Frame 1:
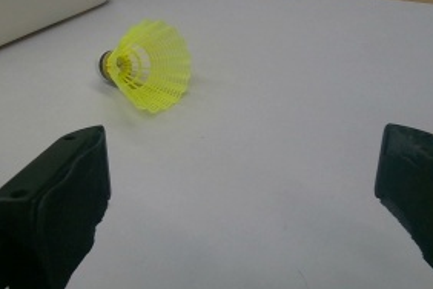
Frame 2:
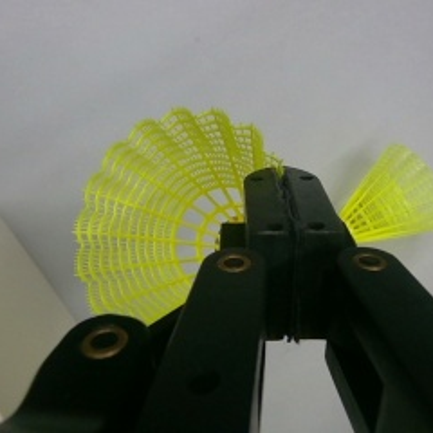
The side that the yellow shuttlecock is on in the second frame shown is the right.
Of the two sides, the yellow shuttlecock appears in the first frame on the left.
